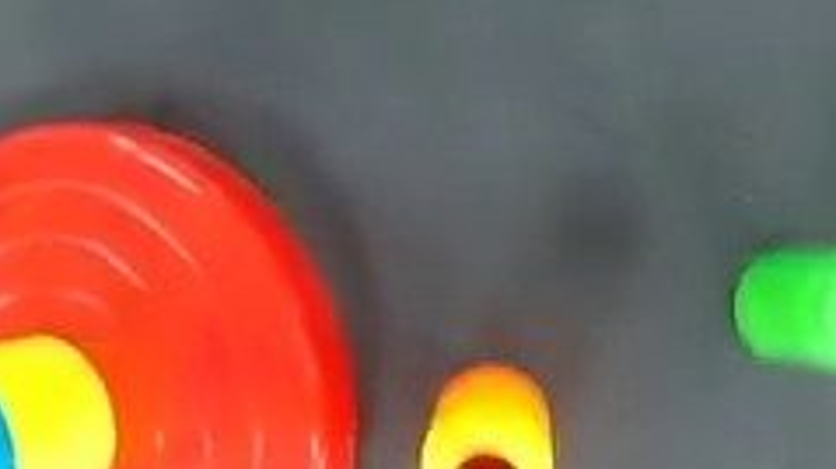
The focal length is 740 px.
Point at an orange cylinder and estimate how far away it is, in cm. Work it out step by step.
Position in the image: (491, 442)
Edges: (421, 455), (554, 455)
Apparent size = 554 - 421 = 133 px
Physical size ≈ 2.8 cm
Depth = focal length × physical size / apparent size = 740 × 2.8 / 133 = 15.6 cm
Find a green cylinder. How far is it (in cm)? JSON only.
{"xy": [823, 309], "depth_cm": 15.1}
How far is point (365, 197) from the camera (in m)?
0.201
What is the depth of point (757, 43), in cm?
19.9
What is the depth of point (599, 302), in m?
0.201
